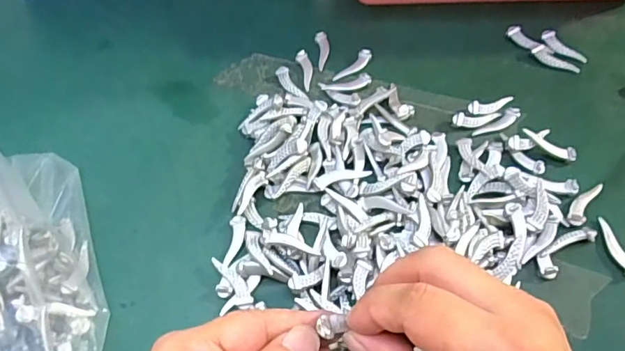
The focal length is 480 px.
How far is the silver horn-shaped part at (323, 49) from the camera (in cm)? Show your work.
Opposite edges: (318, 32), (323, 70)
True size ≈ 3.1 cm
Size in the image = sqrt((323 - 318)^2 + (70 - 32)^2) = 38 px
Distance = focal length * true size / size in the image = 480 * 3.1 / 38 = 39.2 cm
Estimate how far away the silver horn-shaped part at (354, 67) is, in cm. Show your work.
Opposite edges: (334, 81), (368, 48)
True size ≈ 3.7 cm
Size in the image = sqrt((368 - 334)^2 + (81 - 48)^2) = 47 px
Distance = focal length * true size / size in the image = 480 * 3.7 / 47 = 37.8 cm
